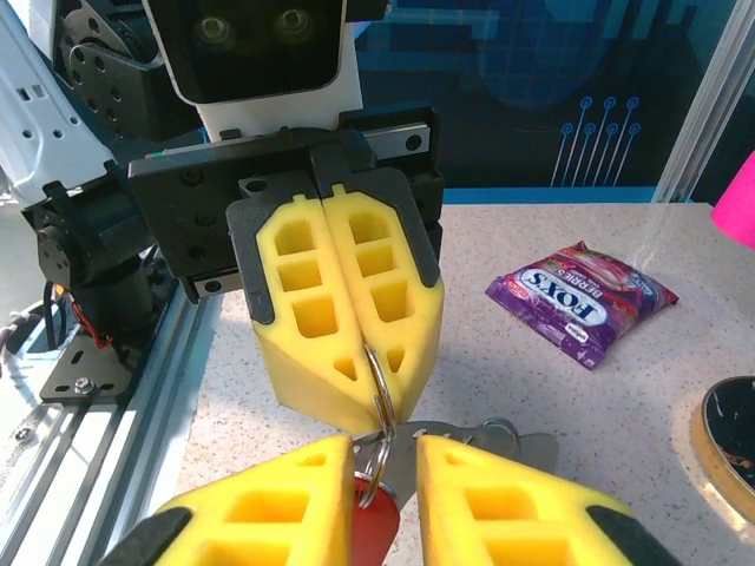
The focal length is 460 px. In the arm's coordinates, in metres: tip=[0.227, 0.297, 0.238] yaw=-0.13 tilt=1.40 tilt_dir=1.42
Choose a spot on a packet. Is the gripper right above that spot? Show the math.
Packet: at (580, 297)
Spot straight below the gripper: below the picture
Error right in the picture ~ 0.214 m
Error up in the picture ~ 0.314 m
Picture right, in the arm's axes = (cos(yaw), sin(yaw)) = (cos(-0.13), sin(-0.13)) = (0.992, -0.130)
Picture up, in the arm's axes = (-sin(yaw), cos(yaw)) = (0.130, 0.992)
Move = error right * picture right + error up * picture up = 0.214 * (0.992, -0.130) + 0.314 * (0.130, 0.992) = (0.253, 0.284) m
New position = tip + move = (0.227, 0.297) + (0.253, 0.284) = (0.480, 0.581) m
Length of the move = sqrt(0.253**2 + 0.284**2) = 0.380 m
Lined up (within 0.02 m)? 0.380 >= 0.02, so no
